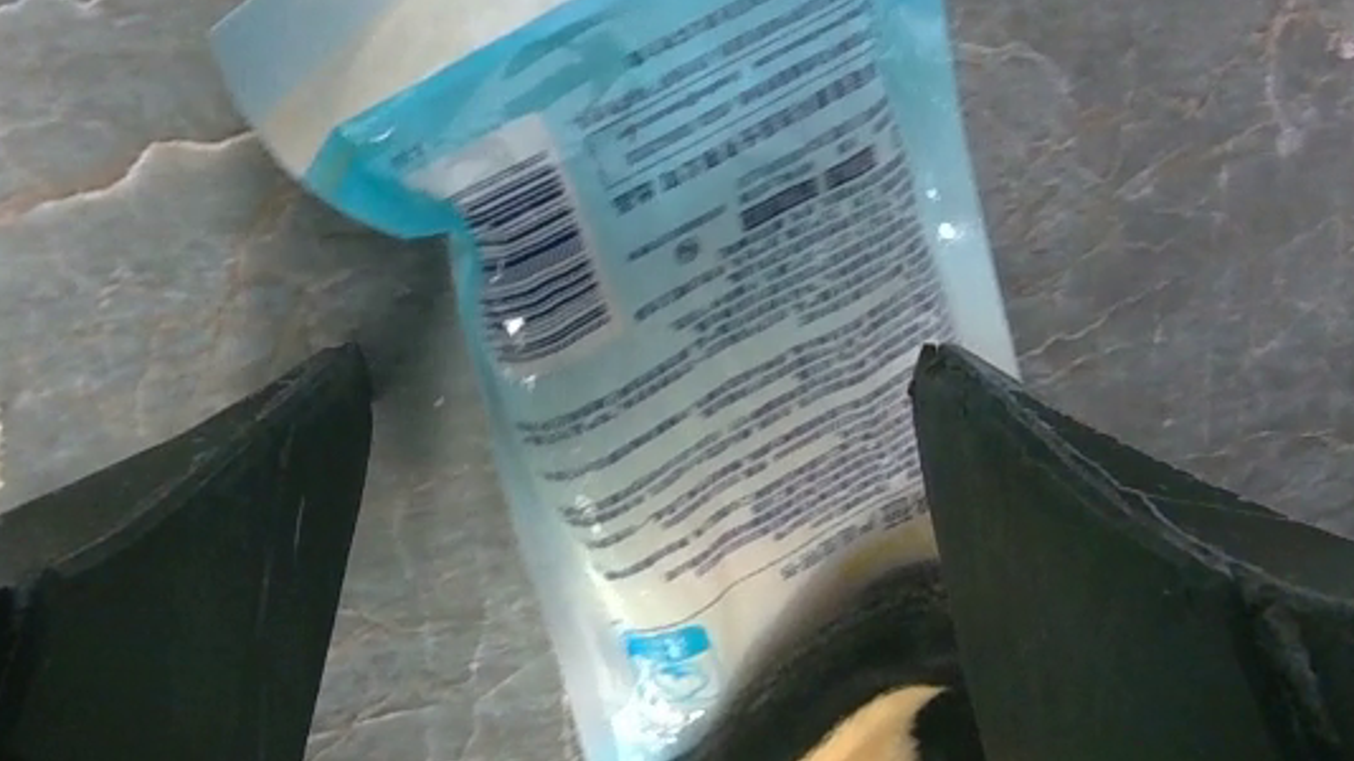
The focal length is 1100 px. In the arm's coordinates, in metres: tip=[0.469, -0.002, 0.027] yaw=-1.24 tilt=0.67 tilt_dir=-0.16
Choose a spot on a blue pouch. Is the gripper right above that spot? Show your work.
Blue pouch: pixel (592, 67)
Going straight down, the gripper lands at: (639, 365)
Gap right in the image ≈ -0.008 m
Gap up in the image ≈ 0.042 m
Image right, in the arm's axes = (cos(yaw), sin(yaw)) = (cos(-1.24), sin(-1.24)) = (0.325, -0.946)
Image up, in the arm's axes = (-sin(yaw), cos(yaw)) = (0.946, 0.325)
Move = gap right × image right + gap up × image up = -0.008 × (0.325, -0.946) + 0.042 × (0.946, 0.325) = (0.037, 0.021) m
New position = tip + move = (0.469, -0.002) + (0.037, 0.021) = (0.506, 0.019) m
Length of the move = √(0.037² + 0.021²) = 0.043 m
Lined up (within 0.02 m)? 0.043 ≥ 0.02, so no
